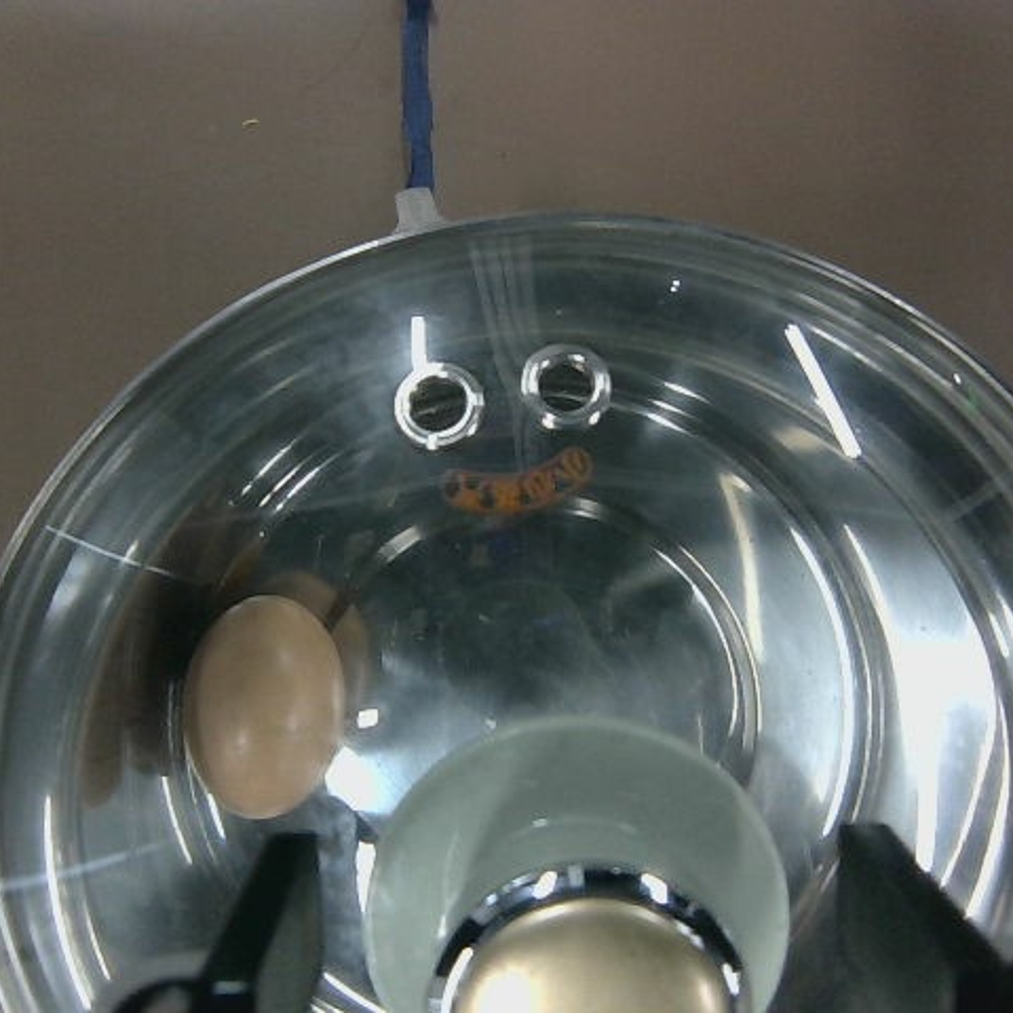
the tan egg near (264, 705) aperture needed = 4.1 centimeters
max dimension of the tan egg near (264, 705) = 5.7 centimeters
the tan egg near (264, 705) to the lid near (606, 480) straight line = 10.8 centimeters
